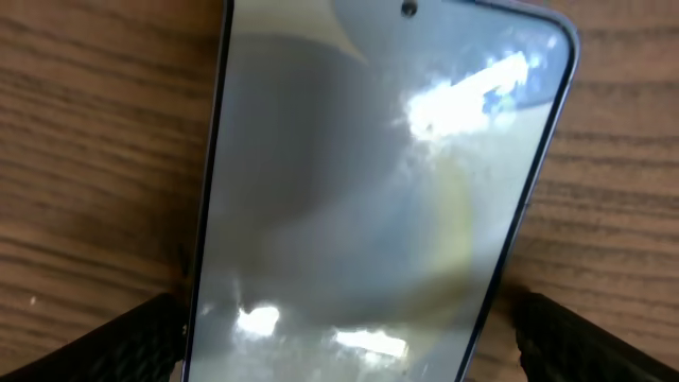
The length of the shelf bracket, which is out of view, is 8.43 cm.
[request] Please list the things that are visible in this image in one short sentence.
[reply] A smartphone with a reflective screen, a brown wood-grain surface and two dark gripper fingers are visible.
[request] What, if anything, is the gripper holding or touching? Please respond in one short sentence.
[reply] The gripper's fingers are positioned on either side of a smartphone and appear to be at or near its edges.
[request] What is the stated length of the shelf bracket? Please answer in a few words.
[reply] 8.43 cm
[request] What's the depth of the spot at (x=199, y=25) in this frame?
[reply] The depth is 8.0 cm.
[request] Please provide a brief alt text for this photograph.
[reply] Smartphone on a wood-grain surface between gripper fingers
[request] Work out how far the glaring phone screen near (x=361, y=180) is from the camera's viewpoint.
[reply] Depth: 7.8 cm.
